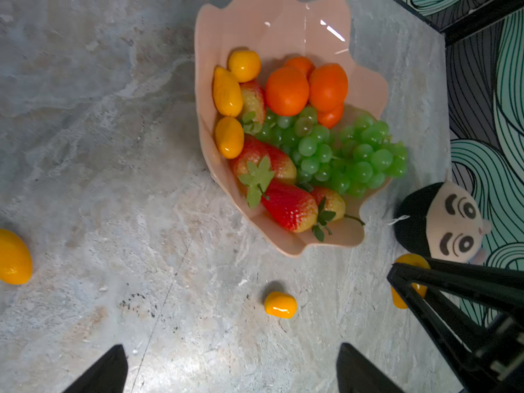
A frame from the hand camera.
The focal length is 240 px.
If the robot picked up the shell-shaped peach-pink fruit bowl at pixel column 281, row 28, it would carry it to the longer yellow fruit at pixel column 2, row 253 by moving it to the left in the frame.
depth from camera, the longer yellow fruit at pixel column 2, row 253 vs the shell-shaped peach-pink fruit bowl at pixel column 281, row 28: closer
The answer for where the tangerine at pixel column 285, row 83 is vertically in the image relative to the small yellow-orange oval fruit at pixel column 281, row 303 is up.
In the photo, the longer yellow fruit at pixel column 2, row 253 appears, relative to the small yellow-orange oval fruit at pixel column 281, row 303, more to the left.
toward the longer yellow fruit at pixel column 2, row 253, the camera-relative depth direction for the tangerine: closer
